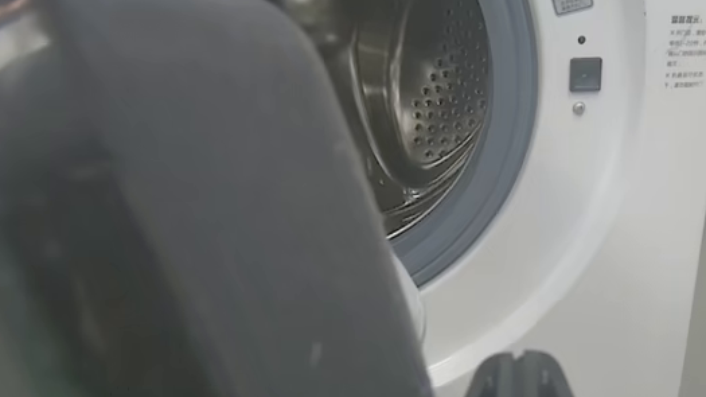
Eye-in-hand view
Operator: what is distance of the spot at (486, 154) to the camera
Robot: That's 456 millimeters.
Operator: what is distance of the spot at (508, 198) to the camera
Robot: That's 467 millimeters.
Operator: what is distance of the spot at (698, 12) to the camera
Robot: That's 391 millimeters.
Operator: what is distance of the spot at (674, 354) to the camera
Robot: That's 496 millimeters.
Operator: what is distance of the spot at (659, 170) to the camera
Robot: That's 435 millimeters.
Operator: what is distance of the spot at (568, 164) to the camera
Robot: That's 453 millimeters.
